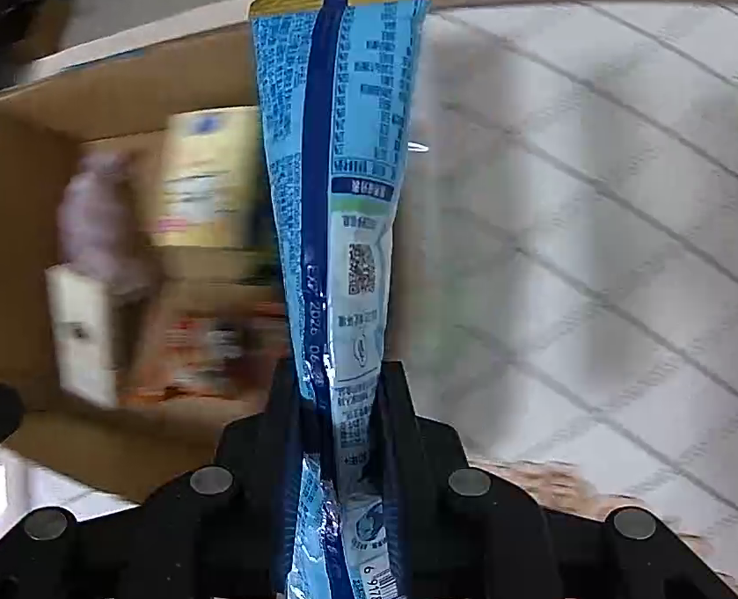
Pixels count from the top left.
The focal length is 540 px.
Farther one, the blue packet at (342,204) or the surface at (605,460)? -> The surface at (605,460).
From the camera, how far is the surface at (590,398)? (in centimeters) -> ~30.2 centimeters.
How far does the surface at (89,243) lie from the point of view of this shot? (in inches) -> ~13.9 inches.
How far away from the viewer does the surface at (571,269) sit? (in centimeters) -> ~30.8 centimeters.
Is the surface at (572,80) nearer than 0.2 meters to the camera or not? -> No.
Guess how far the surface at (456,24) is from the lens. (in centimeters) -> ~33.5 centimeters.
